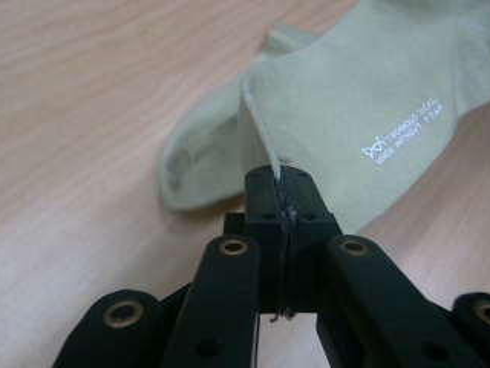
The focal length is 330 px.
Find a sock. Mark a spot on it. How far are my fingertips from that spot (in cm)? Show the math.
Where the fingertips would meet: at (271, 206), depth ≈ 11.4 cm
Sock: at (354, 103), depth ≈ 13.6 cm
Ahead = object depth - fingertip depth = 13.6 - 11.4 = 2.2 cm
Right of the fingertips ≈ 3.6 cm
Down from the fingertips ≈ -4.1 cm
Total distance = √(ahead² + right² + down²) = √(2.2² + 3.6² + (-4.1)²) = 5.9 cm
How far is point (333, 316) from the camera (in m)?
0.07
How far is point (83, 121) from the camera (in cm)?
20.4
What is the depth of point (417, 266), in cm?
19.0
